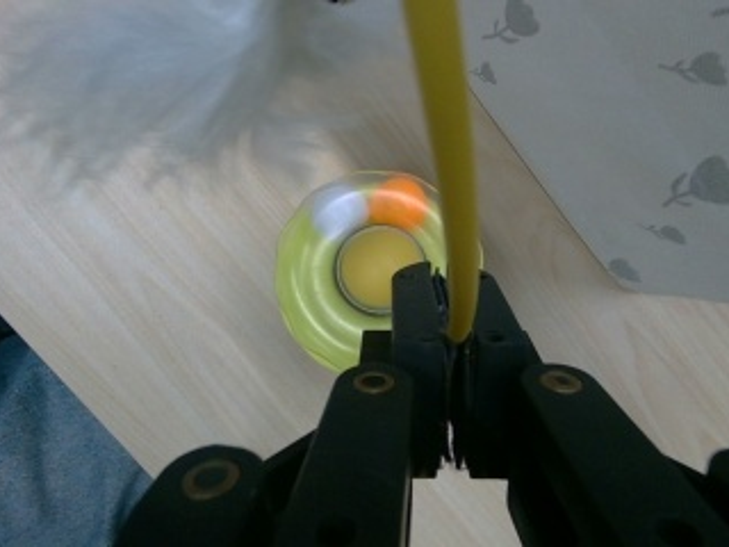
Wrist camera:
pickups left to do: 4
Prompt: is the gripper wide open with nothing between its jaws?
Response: no, it's holding something

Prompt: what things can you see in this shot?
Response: there's a black gripper with a long yellow strip, a round green item with a yellow center, a white fluffy thing, a pale printed sheet, a light wood surface and a bit of blue denim.

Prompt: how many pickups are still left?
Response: there are 4 pickups left to do.

Prompt: depth from camera for the feather tuft at (142,69)
I need it in millimetres. A rough figure will do. Tell me briefly.
Response: The depth is 266mm.

Prompt: depth from camera for the point at (700,147)
I need it in millimetres. A rough figure will do. Tell me briefly.
Response: Maybe 160mm.

Prompt: What's the spatial distance between the point at (700,147) and pixel (338,459) in millimetres? A rough figure will do. Tell me briefly.
Response: 168mm

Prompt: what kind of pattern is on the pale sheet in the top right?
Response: it has a scattered print of grey flowers or hearts on little leafy stems.

Prompt: Along the camera's viewing axis, how much farther is pixel (577,101) than pixel (443,370) in millimetres? A rough figure will do. Tell me briefly.
Response: Close to 116mm.

